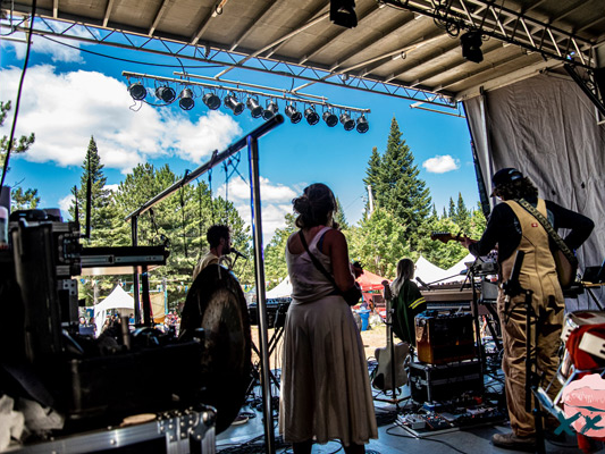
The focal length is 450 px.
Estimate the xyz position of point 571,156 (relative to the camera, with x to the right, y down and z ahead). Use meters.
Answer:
(4.50, -1.19, 7.39)

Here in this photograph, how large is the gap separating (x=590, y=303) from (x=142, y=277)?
7099 millimetres

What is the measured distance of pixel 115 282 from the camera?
3772cm

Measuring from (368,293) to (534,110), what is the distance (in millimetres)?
18030

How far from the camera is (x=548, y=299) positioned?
3.09 meters

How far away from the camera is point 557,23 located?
270 inches

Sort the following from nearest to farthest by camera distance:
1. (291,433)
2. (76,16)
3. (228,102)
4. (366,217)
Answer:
(291,433)
(76,16)
(228,102)
(366,217)

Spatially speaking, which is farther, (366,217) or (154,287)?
(366,217)

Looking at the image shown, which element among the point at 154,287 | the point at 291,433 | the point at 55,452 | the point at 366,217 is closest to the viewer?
the point at 55,452

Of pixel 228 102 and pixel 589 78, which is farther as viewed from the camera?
pixel 228 102

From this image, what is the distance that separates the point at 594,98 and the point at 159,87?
8.22 meters

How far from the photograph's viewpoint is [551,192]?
7.66 metres

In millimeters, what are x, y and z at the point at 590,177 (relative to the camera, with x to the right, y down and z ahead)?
(4690, -803, 7185)

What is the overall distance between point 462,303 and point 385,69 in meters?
4.44

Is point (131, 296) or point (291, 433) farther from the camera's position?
point (131, 296)

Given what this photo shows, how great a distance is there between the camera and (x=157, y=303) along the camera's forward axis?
24.9 m

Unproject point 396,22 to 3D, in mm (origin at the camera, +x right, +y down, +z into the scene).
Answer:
(1404, -3052, 6643)

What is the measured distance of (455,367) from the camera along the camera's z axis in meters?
4.35

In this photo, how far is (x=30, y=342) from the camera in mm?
1130

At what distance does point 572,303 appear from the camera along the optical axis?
729 cm

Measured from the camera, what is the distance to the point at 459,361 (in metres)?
4.47

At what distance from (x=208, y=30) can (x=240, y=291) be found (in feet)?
19.6

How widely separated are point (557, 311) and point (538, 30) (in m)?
5.48
